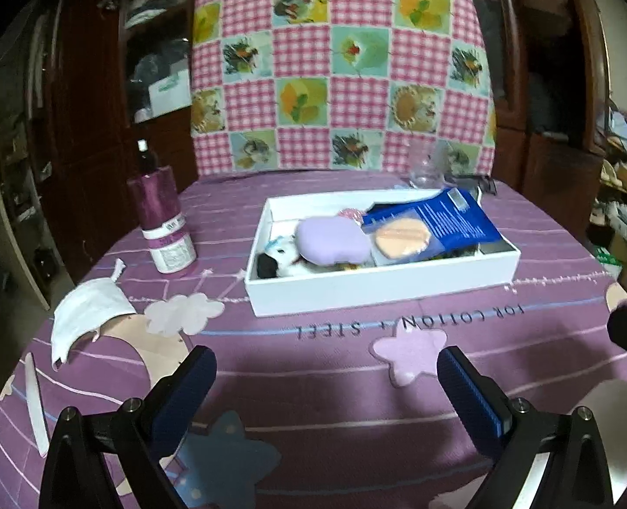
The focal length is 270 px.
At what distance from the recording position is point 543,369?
137 mm

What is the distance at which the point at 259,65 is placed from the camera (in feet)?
1.567

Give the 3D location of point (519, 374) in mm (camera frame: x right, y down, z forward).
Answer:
(155, 89, 142)

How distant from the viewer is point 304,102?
524 millimetres

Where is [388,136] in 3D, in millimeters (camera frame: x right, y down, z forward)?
(166, -271, 552)

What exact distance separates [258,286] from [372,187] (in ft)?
1.238

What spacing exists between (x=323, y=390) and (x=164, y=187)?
0.835 feet

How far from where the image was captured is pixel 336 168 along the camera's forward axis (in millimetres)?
625

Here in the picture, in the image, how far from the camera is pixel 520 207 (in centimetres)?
40.6

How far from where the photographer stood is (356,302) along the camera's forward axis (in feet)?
0.742

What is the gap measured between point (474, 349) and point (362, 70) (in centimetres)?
53.8

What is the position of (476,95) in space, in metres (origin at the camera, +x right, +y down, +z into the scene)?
(0.356, -0.365, 0.435)

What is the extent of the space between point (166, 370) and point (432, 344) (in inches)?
8.51

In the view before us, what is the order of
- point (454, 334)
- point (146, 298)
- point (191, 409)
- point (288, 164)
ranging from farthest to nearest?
point (288, 164) > point (146, 298) > point (454, 334) > point (191, 409)

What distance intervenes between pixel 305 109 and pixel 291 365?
53.7 cm

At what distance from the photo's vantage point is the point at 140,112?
24.32 inches

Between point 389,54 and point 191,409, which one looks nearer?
point 191,409

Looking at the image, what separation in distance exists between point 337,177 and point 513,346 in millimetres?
491

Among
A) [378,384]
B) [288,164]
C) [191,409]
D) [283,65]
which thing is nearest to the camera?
[191,409]

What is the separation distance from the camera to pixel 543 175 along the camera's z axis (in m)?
0.516

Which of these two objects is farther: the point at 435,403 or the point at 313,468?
the point at 435,403

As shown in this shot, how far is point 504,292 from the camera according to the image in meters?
0.221
